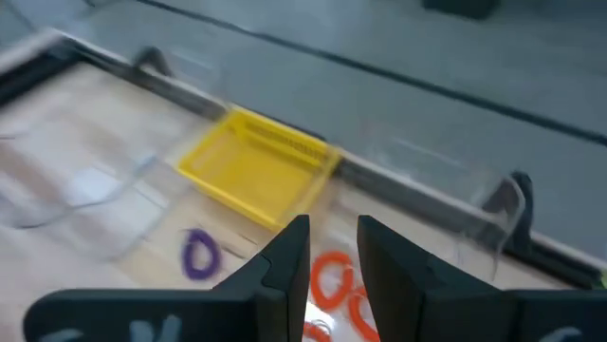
**Tell me if the purple spring keychain would slide into a 2 cm opening without touching the sides. Answer in JSON.**
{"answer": false}

**How far away from the viewer does the purple spring keychain sit, in cm? Answer in JSON.**
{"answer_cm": 34.7}

